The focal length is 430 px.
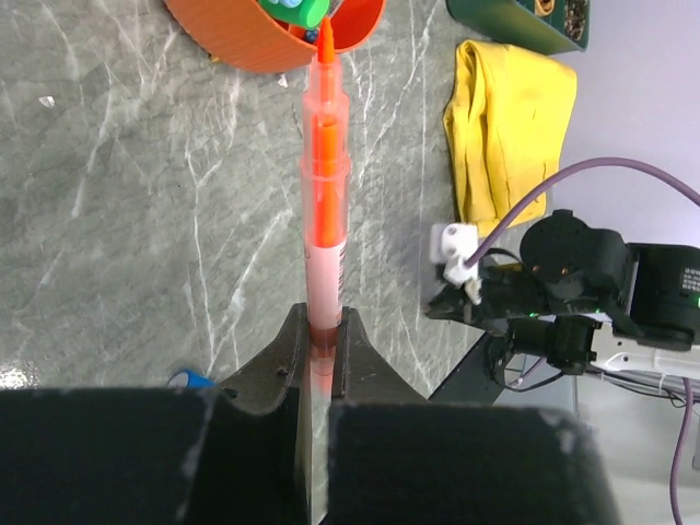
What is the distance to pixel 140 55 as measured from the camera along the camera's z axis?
278 mm

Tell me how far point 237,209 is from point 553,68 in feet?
1.86

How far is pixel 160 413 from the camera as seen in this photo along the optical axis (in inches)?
1.27

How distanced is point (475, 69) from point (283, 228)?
347mm

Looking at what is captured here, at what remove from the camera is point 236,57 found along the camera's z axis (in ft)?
0.94

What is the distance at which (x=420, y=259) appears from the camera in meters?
0.53

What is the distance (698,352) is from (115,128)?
25.16 inches

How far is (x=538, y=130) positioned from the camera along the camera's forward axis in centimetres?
65.3

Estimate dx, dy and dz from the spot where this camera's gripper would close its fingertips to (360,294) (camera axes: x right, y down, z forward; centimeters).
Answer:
(1.8, 1.4, 30.5)

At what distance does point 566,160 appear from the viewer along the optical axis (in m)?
0.84

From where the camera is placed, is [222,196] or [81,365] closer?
[81,365]

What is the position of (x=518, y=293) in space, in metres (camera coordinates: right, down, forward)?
(0.164, 0.027, 0.410)

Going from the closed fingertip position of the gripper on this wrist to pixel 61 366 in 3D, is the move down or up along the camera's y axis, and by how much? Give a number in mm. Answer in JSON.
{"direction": "down", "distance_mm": 45}

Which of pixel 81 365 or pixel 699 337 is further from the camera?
pixel 699 337

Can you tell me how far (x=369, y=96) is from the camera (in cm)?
43.9

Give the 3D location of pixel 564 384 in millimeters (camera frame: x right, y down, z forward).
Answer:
(518, 286, 1018)

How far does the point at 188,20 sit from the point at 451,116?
35.2cm

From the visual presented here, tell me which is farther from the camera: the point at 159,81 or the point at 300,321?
the point at 159,81

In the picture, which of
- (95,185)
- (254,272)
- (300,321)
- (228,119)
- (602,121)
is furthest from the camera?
(602,121)

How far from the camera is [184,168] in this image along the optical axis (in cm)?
30.6

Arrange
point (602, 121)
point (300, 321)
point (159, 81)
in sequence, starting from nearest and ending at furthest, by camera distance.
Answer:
point (300, 321) < point (159, 81) < point (602, 121)

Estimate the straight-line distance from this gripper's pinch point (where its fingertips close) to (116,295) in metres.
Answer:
0.20

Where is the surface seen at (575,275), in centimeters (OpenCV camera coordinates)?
(17.6, 0.8, 32.9)

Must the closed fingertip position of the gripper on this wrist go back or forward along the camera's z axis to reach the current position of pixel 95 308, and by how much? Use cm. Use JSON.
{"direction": "forward", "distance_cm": 12.2}

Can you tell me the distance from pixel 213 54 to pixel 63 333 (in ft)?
0.68

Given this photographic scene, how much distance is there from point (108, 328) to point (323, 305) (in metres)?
0.23

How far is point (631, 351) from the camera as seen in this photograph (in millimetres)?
573
